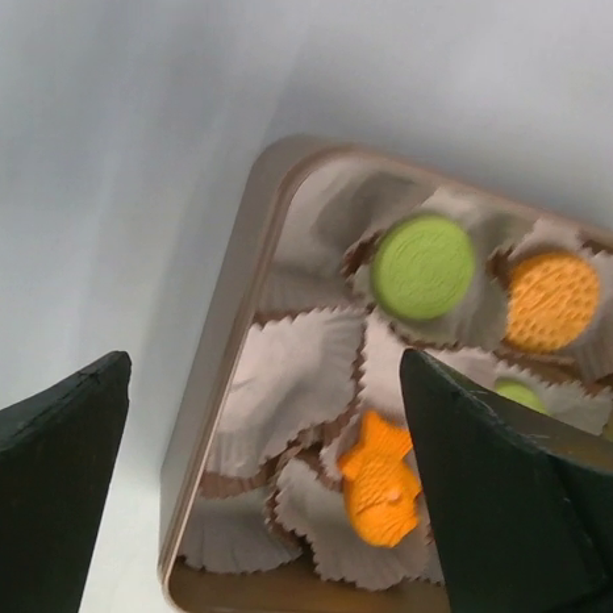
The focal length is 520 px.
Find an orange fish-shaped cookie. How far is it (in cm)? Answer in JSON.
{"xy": [380, 487], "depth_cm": 23.1}
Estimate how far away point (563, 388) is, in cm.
22.7
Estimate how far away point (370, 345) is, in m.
0.217
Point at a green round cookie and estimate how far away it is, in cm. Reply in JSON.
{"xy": [425, 261], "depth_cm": 21.2}
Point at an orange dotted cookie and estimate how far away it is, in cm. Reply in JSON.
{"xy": [557, 290], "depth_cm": 22.5}
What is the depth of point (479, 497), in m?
0.096
